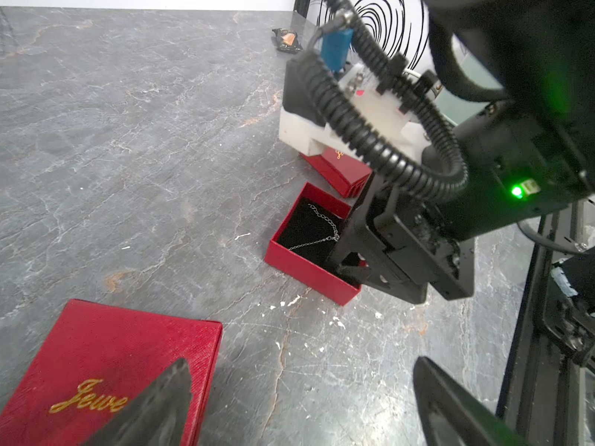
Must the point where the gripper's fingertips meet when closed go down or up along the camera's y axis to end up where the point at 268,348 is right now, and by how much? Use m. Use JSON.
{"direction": "down", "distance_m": 0.036}

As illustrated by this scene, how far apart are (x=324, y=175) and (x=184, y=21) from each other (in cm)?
40.2

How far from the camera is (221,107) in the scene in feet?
1.116

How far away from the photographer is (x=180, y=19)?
46.0 cm

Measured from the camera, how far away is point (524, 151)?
10.2cm

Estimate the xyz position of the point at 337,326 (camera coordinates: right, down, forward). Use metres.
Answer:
(0.034, 0.081, 0.209)

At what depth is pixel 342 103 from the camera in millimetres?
75

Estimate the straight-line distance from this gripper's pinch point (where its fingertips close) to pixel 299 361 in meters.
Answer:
0.102

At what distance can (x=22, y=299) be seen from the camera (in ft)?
0.540

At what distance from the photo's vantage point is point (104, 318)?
140mm

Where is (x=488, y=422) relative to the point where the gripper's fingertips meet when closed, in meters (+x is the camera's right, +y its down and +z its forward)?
(0.046, -0.004, -0.033)

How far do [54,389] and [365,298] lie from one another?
210 mm

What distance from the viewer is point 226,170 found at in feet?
0.904

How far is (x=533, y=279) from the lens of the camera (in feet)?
0.999

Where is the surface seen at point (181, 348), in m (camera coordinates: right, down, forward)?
(-0.065, 0.066, 0.141)

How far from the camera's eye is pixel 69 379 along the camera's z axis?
0.122 metres

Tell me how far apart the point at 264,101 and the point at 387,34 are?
430 mm

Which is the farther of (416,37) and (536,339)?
(416,37)

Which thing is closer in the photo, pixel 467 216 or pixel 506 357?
pixel 467 216

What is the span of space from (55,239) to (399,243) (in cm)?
24.3

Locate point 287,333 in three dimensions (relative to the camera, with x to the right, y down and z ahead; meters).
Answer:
(-0.008, 0.081, 0.195)

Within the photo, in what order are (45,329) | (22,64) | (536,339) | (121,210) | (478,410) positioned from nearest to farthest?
(478,410) → (45,329) → (121,210) → (536,339) → (22,64)

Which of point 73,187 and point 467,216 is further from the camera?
point 73,187

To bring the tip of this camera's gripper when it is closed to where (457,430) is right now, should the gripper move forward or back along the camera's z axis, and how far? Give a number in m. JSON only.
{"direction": "back", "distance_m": 0.027}

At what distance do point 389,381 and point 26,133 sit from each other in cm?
38.2

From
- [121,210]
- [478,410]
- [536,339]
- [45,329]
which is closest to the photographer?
[478,410]

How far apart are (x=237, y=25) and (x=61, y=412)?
0.609m
